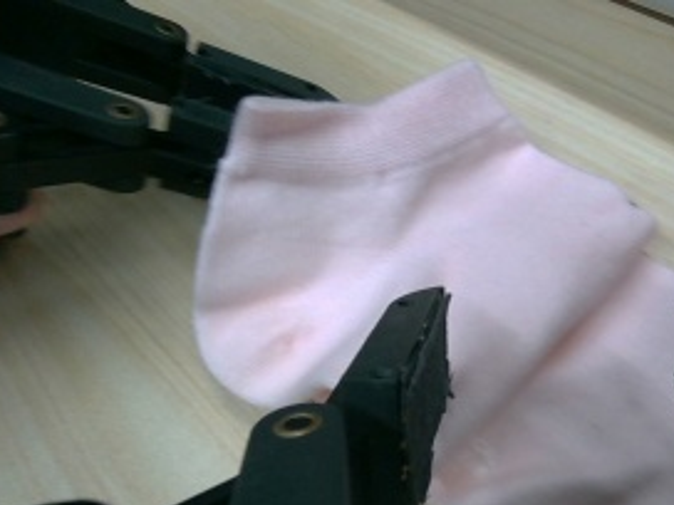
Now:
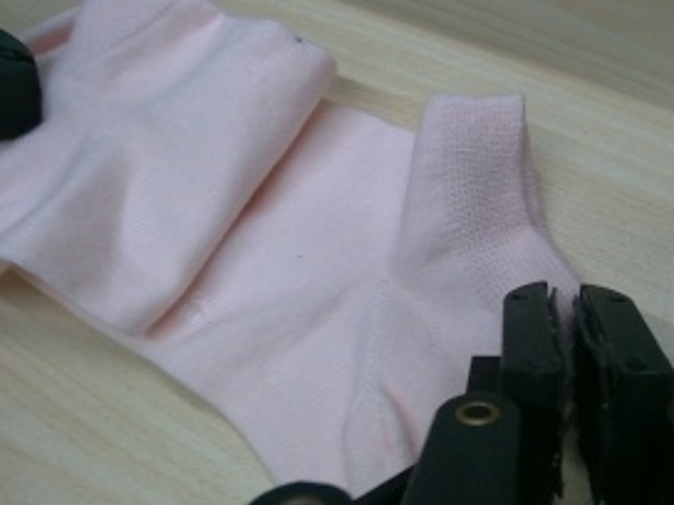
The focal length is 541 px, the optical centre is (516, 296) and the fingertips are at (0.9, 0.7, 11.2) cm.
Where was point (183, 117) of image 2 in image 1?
[507, 252]
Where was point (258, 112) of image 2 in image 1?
[586, 265]
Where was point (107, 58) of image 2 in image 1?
[423, 168]
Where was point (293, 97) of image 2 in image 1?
[619, 256]
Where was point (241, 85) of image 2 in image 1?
[575, 236]
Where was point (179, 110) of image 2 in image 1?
[504, 244]
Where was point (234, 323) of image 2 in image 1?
[520, 483]
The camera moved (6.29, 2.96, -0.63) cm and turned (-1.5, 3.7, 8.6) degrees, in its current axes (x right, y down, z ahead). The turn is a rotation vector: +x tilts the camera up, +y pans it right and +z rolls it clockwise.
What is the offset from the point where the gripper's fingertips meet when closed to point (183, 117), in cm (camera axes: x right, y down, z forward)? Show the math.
Match in image 1: (507, 252)
Lens distortion: small
With the camera's turn undone = (507, 252) rotated by (1.5, -3.7, -8.6) degrees = (464, 242)
Disparity in x = 464 - 183 = 281 px
Pixels from centre = 464 - 516 = -52 px
Depth = (focal length * move right - pixels from centre * move ahead) / disparity = (541 * 6.29 - (-52) * (-0.63)) / 281 = (3402.89 - 32.76) / 281 = 3370.13 / 281 = 12.0 cm
Right of the camera = (x - centre x) * depth / focal length = (183 - 516) * 12.0 / 541 = -7.4 cm
Down from the camera = (y - centre y) * depth / focal length = (117 - 296) * 12.0 / 541 = -4.0 cm
From the fingertips = (right, down, depth) - fingertips = (-7.4, -4.0, 12.0) - (0.9, 0.7, 11.2) = (-8.3, -4.7, 0.8) cm
Is that point where the fingertips would close? no
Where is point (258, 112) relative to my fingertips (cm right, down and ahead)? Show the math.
Match in image 1: (586, 265)
Lens distortion: small
With the camera's turn undone = (586, 265) rotated by (1.5, -3.7, -8.6) degrees = (545, 244)
Disparity in x = 545 - 258 = 287 px
Pixels from centre = 545 - 516 = 29 px
Depth = (focal length * move right - pixels from centre * move ahead) / disparity = (541 * 6.29 - 29 * (-0.63)) / 287 = (3402.89 - (-18.27)) / 287 = 3421.16 / 287 = 11.9 cm
Right of the camera = (x - centre x) * depth / focal length = (258 - 516) * 11.9 / 541 = -5.7 cm
Down from the camera = (y - centre y) * depth / focal length = (112 - 296) * 11.9 / 541 = -4.0 cm
From the fingertips = (right, down, depth) - fingertips = (-5.7, -4.0, 11.9) - (0.9, 0.7, 11.2) = (-6.6, -4.7, 0.7) cm
Is that point where the fingertips would close? no
